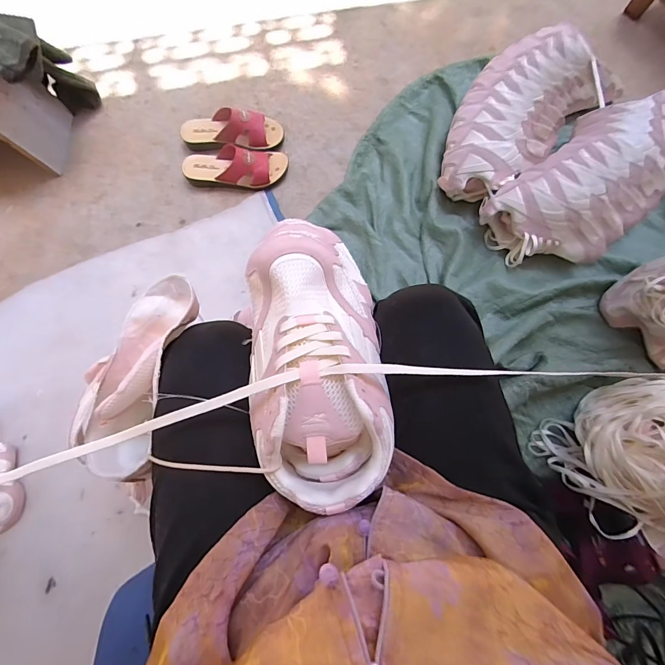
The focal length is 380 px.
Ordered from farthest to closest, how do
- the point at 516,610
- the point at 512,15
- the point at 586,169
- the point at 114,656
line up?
the point at 512,15 > the point at 586,169 > the point at 114,656 > the point at 516,610

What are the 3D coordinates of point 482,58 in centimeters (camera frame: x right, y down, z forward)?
(38.7, -70.7, 97.7)

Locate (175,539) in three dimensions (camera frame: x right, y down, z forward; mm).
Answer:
(-133, 176, 323)

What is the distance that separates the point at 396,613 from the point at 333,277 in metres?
0.26

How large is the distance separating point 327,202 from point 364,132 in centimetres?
21.8

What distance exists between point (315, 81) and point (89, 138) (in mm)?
569

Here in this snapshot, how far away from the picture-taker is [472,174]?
77.6 cm

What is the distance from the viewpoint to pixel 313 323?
322mm

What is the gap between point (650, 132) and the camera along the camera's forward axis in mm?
778

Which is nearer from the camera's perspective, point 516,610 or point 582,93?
point 516,610

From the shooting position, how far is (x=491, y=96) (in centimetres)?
79.8

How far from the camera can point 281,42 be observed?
993 millimetres

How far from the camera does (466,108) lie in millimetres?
817

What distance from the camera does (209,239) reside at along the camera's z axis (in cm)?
82.8

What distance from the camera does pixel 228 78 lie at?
0.96m

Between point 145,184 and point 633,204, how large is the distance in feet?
3.53

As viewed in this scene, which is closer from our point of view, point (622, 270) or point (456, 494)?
point (456, 494)

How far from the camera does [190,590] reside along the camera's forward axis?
298 millimetres

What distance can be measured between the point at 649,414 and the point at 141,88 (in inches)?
50.83

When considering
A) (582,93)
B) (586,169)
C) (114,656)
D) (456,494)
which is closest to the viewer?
(456,494)

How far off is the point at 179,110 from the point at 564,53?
0.88 metres

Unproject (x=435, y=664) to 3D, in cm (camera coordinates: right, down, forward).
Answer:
(4.8, 15.3, 17.5)
